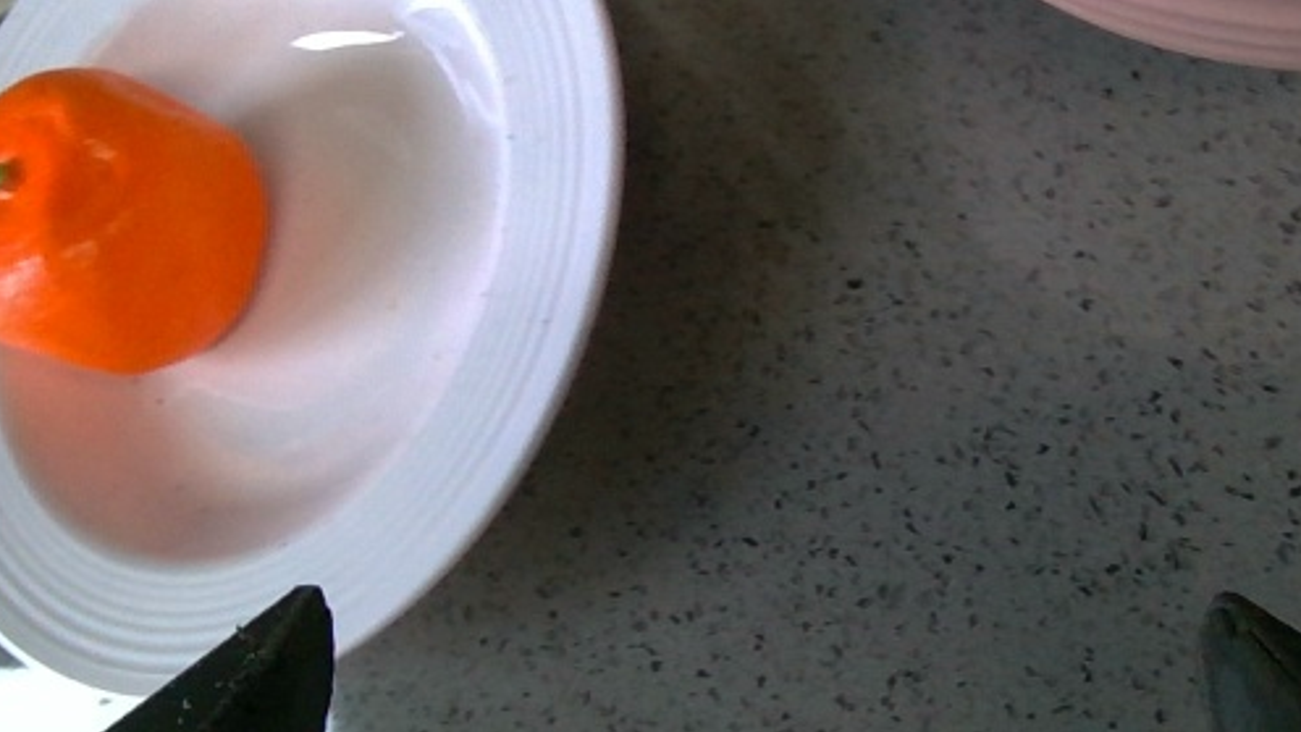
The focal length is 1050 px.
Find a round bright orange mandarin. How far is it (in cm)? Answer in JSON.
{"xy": [98, 203], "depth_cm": 23.1}
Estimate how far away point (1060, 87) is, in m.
0.207
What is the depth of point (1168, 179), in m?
0.196
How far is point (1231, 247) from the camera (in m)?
0.189
